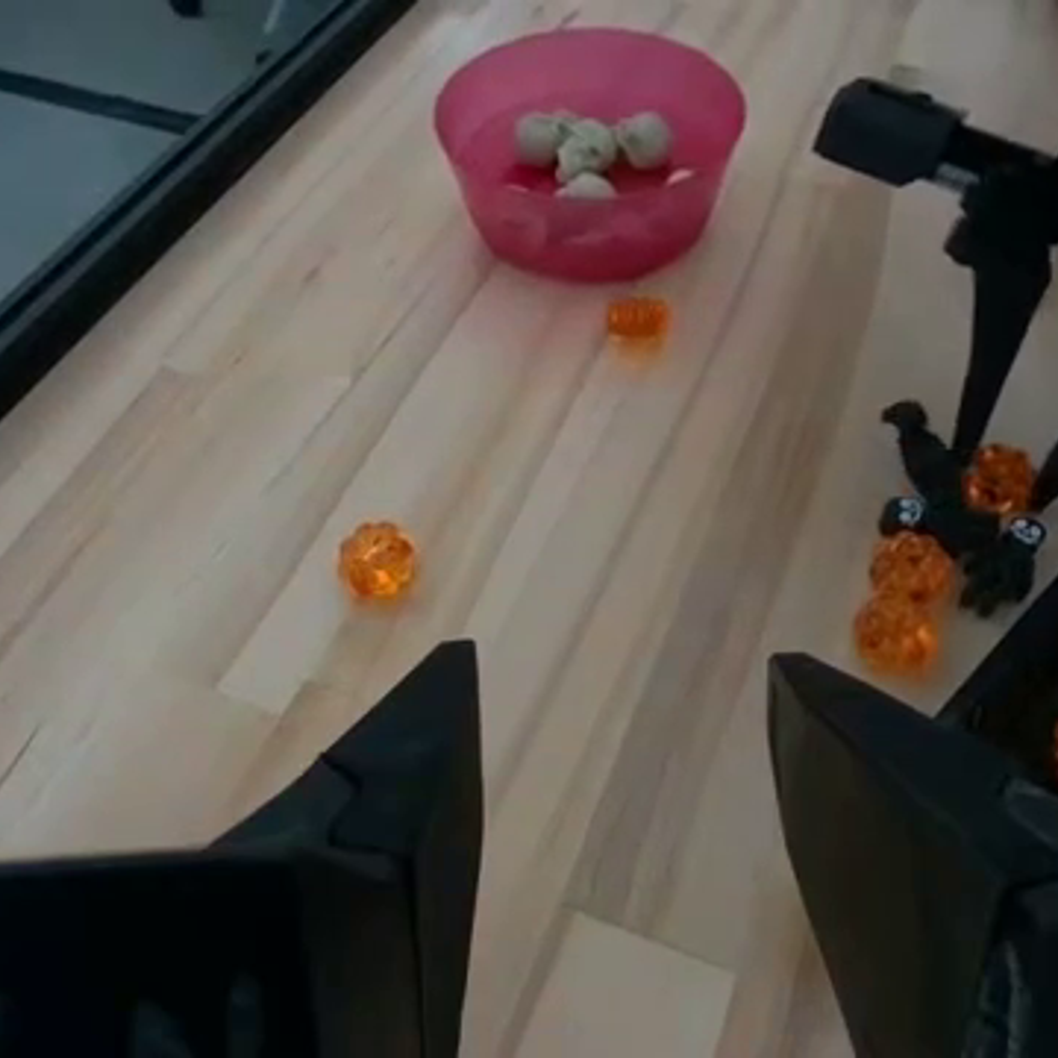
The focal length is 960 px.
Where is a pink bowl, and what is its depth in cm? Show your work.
Pixel: (601, 74)
Endpoints: (448, 155), (730, 155)
Span in the image = 730 - 448 = 282 px
Physical span ≈ 10.9 cm
Depth = focal length · physical span / span in the image = 960 · 10.9 / 282 = 37.1 cm
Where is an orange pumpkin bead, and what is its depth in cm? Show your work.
Pixel: (894, 633)
Endpoints: (856, 634), (936, 634)
Span in the image = 936 - 856 = 80 px
Physical span ≈ 2.2 cm
Depth = focal length · physical span / span in the image = 960 · 2.2 / 80 = 26.4 cm
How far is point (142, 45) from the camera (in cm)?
209.6
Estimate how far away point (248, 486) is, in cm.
31.5
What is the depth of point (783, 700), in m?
0.106
